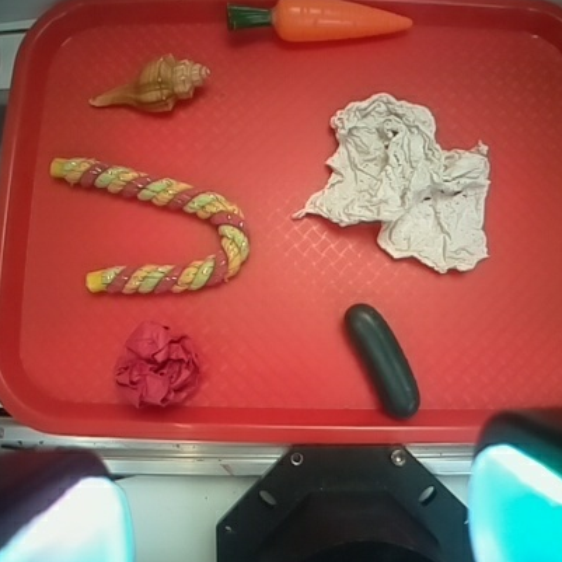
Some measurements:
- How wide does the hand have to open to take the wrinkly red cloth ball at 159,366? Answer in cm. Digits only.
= 4.7
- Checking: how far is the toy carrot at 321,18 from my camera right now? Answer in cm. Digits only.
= 29.8
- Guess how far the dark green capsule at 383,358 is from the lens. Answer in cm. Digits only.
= 27.2
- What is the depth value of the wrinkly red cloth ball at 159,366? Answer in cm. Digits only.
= 25.6
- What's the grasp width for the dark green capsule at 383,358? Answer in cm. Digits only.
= 2.4
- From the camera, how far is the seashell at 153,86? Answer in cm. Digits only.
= 28.7
